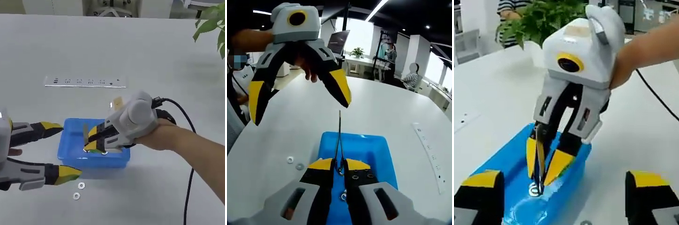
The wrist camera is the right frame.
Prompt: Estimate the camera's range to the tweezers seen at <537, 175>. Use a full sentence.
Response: From the viewpoint of this photo, the tweezers seen at <537, 175> is 181 mm away.

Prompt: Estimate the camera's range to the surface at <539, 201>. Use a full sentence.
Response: From the viewpoint of this photo, the surface at <539, 201> is 222 mm away.

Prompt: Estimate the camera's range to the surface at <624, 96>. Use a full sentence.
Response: From the viewpoint of this photo, the surface at <624, 96> is 495 mm away.

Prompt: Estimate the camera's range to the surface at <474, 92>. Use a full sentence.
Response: From the viewpoint of this photo, the surface at <474, 92> is 526 mm away.

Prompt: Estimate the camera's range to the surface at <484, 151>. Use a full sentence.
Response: From the viewpoint of this photo, the surface at <484, 151> is 304 mm away.

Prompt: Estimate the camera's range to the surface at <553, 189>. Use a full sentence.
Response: From the viewpoint of this photo, the surface at <553, 189> is 240 mm away.

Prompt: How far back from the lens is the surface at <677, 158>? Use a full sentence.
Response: Seen from the camera, the surface at <677, 158> lies at a depth of 275 mm.

